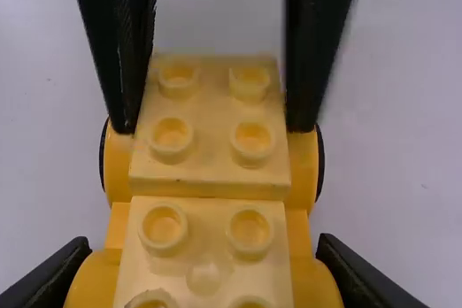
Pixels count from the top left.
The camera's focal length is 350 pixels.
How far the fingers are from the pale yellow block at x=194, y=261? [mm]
Roughly 33 mm.
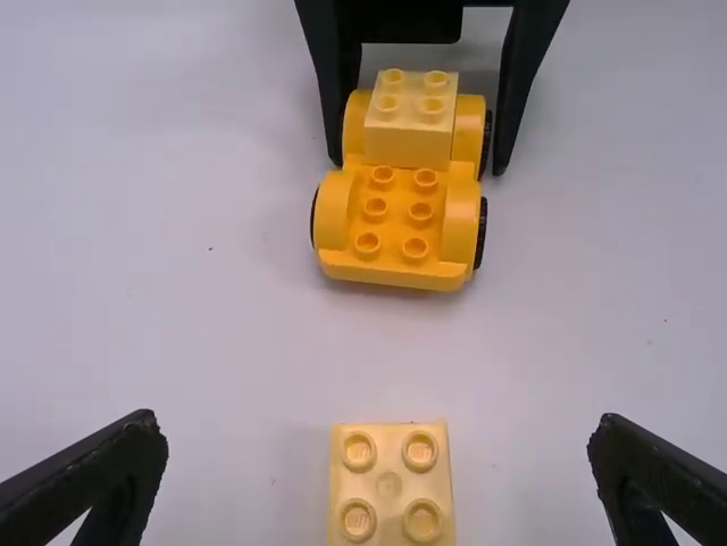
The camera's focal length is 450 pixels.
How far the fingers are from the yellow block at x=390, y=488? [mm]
Roughly 26 mm.
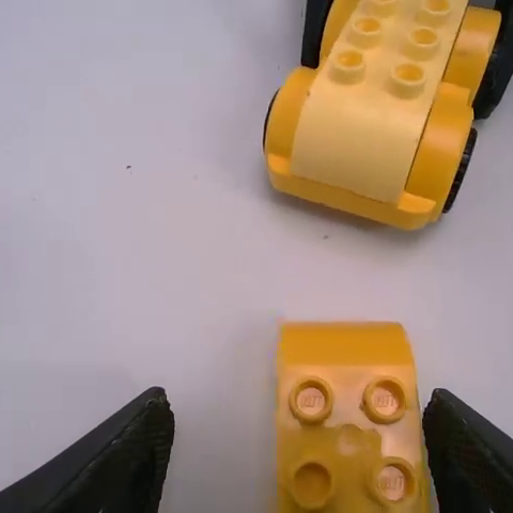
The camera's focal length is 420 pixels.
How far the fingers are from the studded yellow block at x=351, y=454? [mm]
Roughly 15 mm.
